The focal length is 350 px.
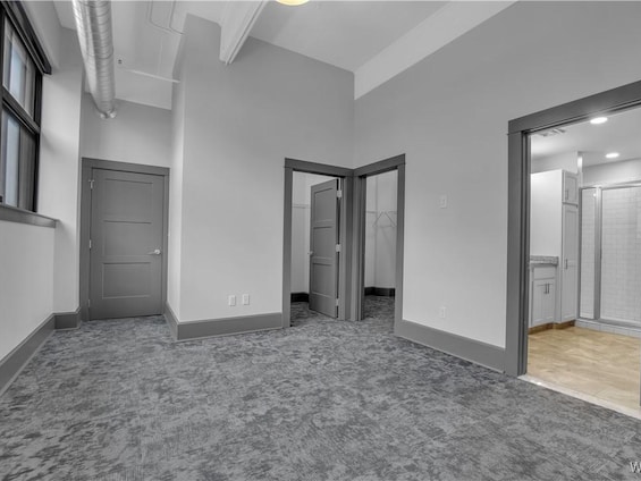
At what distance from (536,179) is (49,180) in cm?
653

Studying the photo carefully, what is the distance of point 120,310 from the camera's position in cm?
520

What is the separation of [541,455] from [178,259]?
3.71 metres

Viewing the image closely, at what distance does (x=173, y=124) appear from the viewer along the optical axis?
5147mm

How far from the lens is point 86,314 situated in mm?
4988

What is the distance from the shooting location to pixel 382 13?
380cm

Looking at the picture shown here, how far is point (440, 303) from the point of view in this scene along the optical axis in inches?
143

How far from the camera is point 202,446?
6.20 ft

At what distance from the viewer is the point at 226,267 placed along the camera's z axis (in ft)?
13.7

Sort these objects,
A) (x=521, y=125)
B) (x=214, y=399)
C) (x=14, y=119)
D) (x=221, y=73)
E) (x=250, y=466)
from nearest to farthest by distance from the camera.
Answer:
(x=250, y=466) < (x=214, y=399) < (x=521, y=125) < (x=14, y=119) < (x=221, y=73)

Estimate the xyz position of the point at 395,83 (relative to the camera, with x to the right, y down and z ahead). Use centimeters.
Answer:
(96, -199, 435)

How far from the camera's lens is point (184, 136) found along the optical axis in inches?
158

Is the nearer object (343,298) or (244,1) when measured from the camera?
(244,1)

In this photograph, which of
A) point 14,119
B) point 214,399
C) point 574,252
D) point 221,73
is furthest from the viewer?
point 574,252

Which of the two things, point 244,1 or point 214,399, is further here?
point 244,1

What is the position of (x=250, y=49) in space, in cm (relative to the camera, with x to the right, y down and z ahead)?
(-87, -238, 435)

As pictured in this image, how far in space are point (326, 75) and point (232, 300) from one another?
3.35 meters

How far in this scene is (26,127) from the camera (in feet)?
12.6

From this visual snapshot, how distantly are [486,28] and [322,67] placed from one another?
233 cm

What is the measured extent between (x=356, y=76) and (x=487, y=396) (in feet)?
14.8

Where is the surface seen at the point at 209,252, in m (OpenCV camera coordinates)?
(-1.28, 0.14, 4.09)

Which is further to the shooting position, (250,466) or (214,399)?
(214,399)

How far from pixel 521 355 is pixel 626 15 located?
8.63 feet
